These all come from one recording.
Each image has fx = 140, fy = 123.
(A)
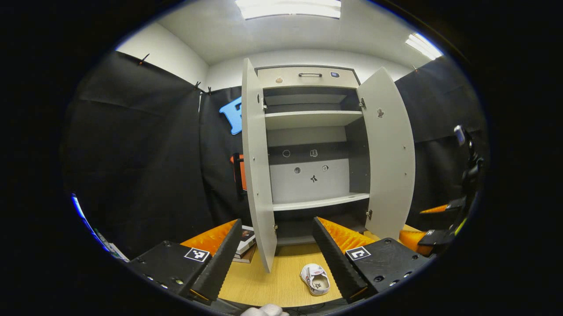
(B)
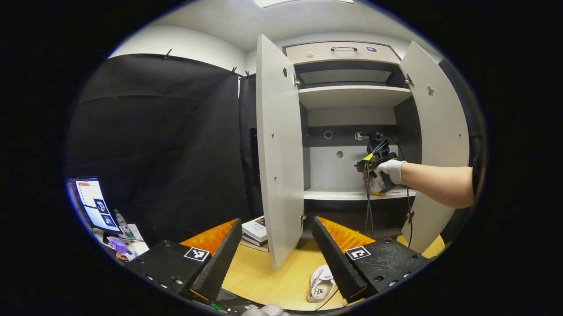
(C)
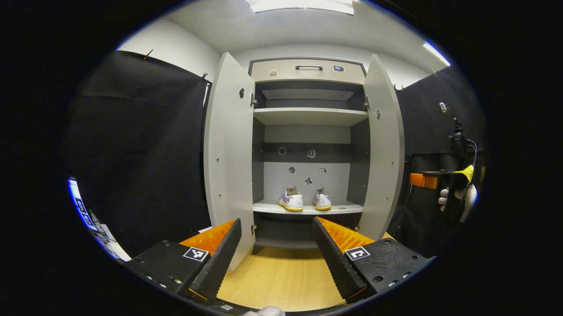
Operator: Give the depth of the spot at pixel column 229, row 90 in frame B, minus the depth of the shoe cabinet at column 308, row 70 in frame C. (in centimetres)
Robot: 47.4 cm.
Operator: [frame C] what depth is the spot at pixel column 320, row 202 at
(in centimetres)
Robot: 50.6 cm.
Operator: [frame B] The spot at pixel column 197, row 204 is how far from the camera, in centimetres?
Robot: 74.0 cm.
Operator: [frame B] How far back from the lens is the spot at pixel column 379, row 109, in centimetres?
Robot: 56.6 cm.
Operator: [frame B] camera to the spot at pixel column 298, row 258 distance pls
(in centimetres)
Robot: 44.4 cm.
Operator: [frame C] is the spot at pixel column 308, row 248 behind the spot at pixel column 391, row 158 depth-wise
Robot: Yes.
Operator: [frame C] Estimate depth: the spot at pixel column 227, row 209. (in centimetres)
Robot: 34.2 cm.
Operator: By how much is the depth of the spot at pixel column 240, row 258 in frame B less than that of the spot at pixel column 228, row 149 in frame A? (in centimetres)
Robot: 59.1 cm.
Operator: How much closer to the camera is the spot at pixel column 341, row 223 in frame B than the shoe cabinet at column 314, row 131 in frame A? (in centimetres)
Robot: 30.9 cm.
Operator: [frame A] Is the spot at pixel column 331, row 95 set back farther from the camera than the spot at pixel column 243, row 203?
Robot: No.
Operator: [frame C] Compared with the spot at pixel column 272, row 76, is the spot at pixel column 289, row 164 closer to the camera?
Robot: No.
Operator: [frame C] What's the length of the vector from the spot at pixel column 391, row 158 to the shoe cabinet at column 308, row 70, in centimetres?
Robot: 48.1 cm.
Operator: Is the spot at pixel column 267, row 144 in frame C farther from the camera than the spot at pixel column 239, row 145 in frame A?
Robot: No.
